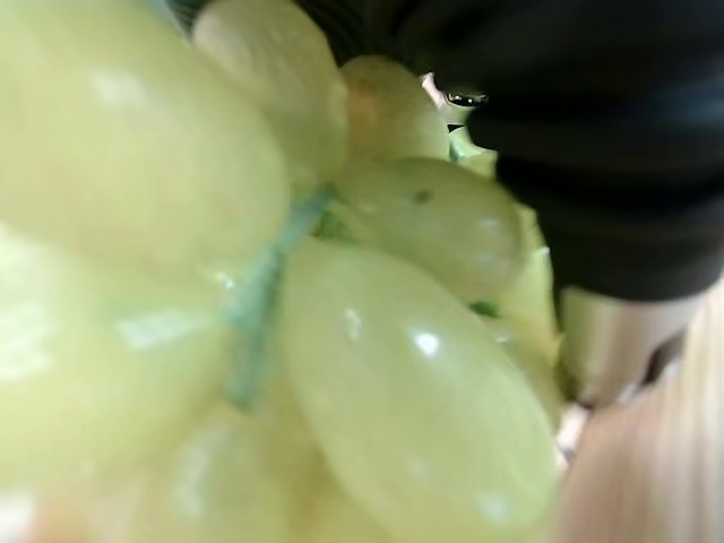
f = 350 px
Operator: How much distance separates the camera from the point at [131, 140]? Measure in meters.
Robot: 0.071 meters
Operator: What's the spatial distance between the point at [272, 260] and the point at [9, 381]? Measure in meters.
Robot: 0.051 meters
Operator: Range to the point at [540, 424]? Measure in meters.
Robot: 0.076 meters
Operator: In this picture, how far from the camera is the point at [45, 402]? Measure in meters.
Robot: 0.064 meters
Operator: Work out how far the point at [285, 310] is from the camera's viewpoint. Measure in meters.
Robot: 0.076 meters
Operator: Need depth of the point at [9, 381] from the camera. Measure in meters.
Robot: 0.062 meters
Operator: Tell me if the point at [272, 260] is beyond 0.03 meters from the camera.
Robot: yes
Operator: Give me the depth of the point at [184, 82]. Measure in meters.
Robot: 0.075 meters
